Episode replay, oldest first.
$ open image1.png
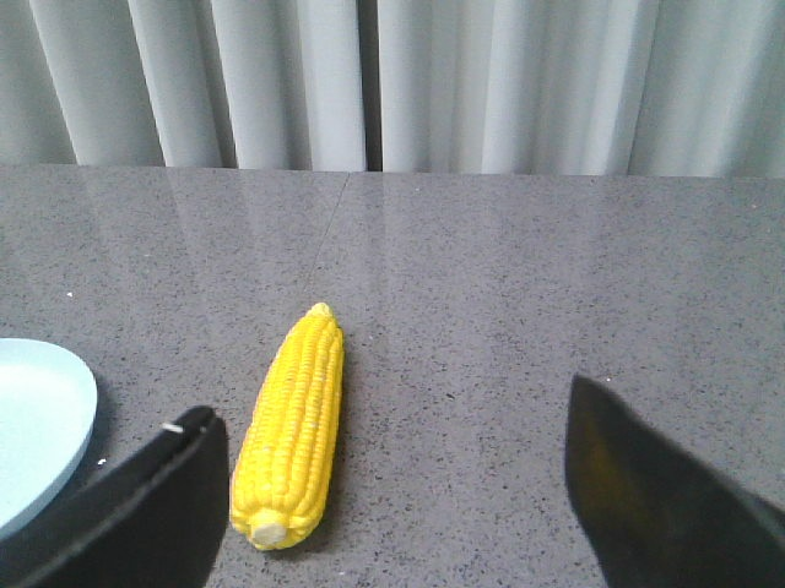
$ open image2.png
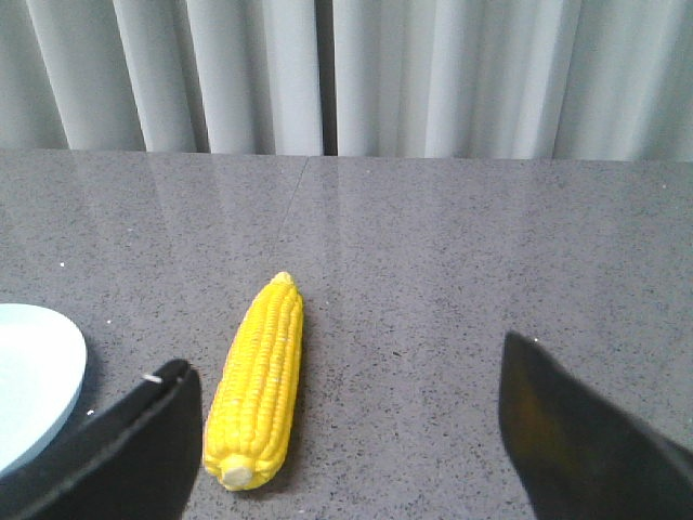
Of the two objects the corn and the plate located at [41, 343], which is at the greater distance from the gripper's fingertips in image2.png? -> The plate.
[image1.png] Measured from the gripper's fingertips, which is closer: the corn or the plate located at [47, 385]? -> The corn.
